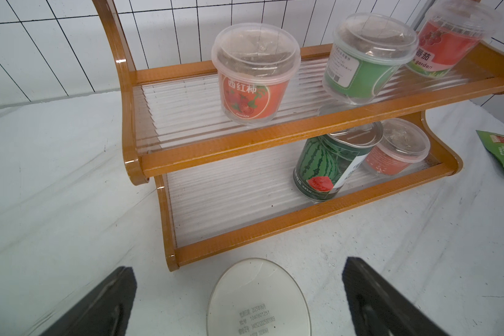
Query: What distance along the pointing axis separates the jaws from the jar at pixel (257,300)? Use m. Reply in plain English.
Result: 0.040 metres more.
Query: Do I correct left or right to get aligned with the jar at pixel (257,300)? Reply in plain English.
Result: I'm going with right.
Query: Need the vertical delta between the gripper's pointing axis and the jar at pixel (257,300) in tool coordinates. Use m. Reply in plain English.
Result: Offset is 0.090 metres down.
